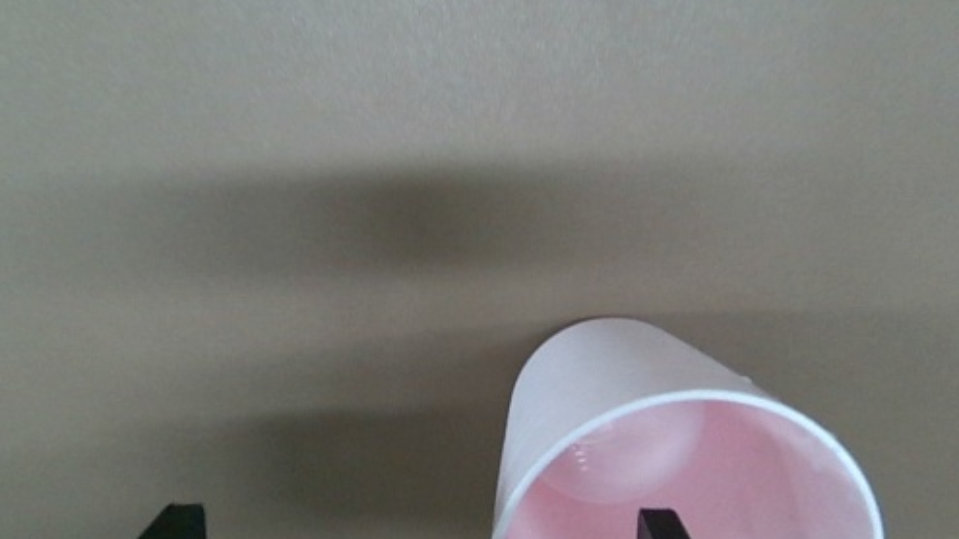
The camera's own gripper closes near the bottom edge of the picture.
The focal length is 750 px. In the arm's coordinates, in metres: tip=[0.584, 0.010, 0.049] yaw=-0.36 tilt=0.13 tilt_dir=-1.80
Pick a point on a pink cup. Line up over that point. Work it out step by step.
Pink cup: pixel (618, 410)
Where the gripper would land: (431, 417)
Offset right in the picture ≈ 0.037 m
Offset up in the picture ≈ 0.037 m
Picture right, in the arm's axes = (cos(yaw), sin(yaw)) = (cos(-0.36), sin(-0.36)) = (0.936, -0.352)
Picture up, in the arm's axes = (-sin(yaw), cos(yaw)) = (0.352, 0.936)
Move = offset right · picture right + offset up · picture up = 0.037 · (0.936, -0.352) + 0.037 · (0.352, 0.936) = (0.048, 0.022) m
Target = tip + move = (0.584, 0.010) + (0.048, 0.022) = (0.632, 0.032) m
Distance to move = √(0.048² + 0.022²) = 0.053 m
Already lined up (within 0.02 m)? 0.053 ≥ 0.02, so no
